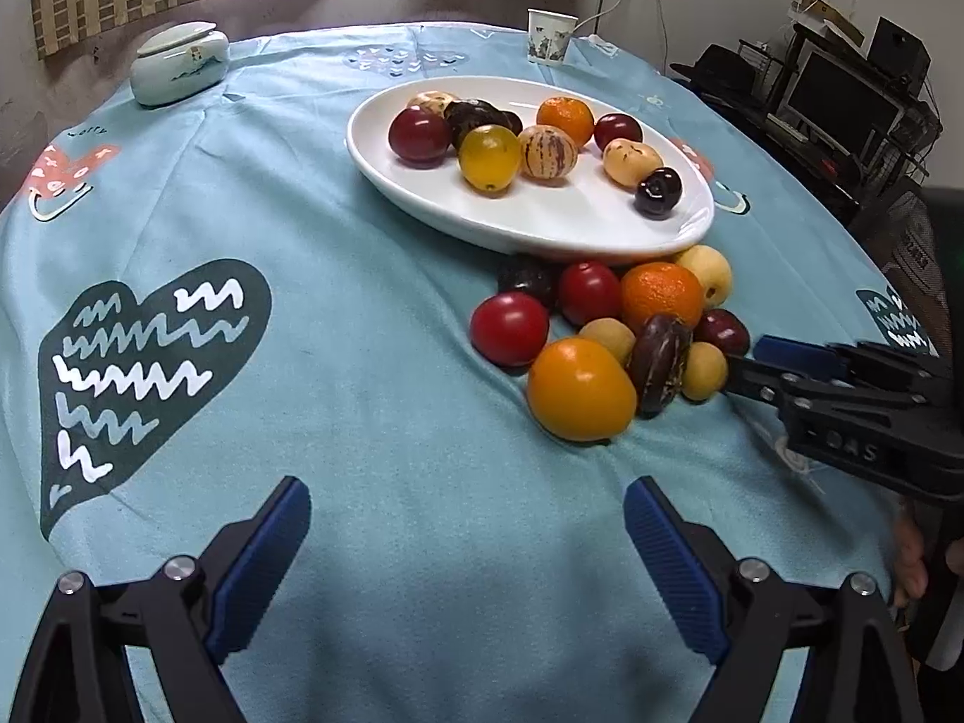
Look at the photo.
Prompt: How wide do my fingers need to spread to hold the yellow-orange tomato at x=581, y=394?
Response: I'd estimate 1.4 in.

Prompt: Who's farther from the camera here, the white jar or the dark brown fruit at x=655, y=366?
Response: The white jar sits farther back.

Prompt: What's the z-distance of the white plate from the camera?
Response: The depth is 10.0 in.

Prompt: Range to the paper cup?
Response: Depth: 18.3 in.

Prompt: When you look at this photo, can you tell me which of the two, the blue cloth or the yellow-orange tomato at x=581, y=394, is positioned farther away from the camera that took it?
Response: The yellow-orange tomato is further away.

